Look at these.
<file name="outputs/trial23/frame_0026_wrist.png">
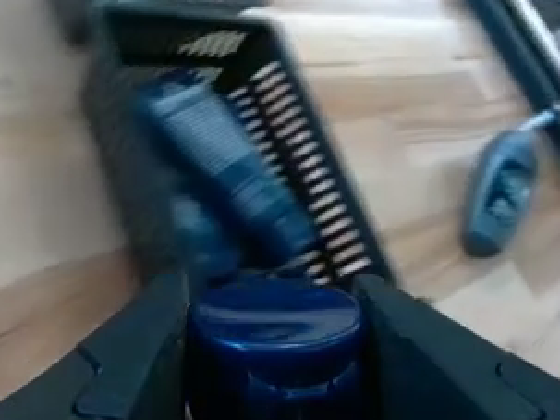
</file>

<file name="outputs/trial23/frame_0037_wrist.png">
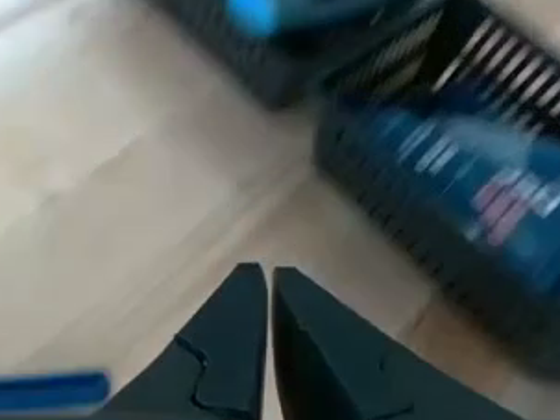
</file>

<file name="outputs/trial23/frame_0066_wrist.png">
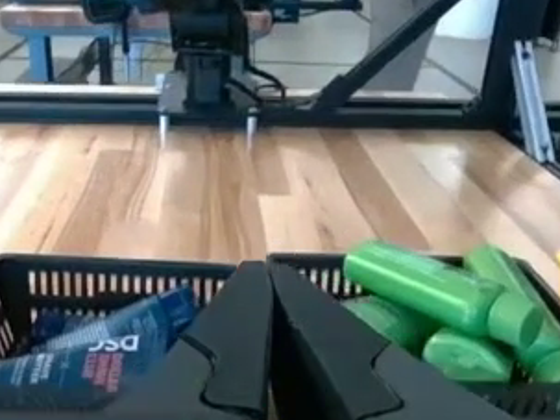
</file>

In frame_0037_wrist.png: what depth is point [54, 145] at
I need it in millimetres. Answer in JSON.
{"result_mm": 255}

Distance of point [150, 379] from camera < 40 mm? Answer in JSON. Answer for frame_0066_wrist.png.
{"result": false}

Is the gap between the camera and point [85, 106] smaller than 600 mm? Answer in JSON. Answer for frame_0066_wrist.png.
{"result": false}

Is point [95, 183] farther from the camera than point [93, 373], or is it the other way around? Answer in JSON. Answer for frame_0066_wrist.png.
{"result": "point [95, 183]"}

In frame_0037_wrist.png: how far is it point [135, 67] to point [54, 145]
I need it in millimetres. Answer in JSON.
{"result_mm": 59}

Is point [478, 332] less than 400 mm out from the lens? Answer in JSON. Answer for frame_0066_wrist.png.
{"result": true}

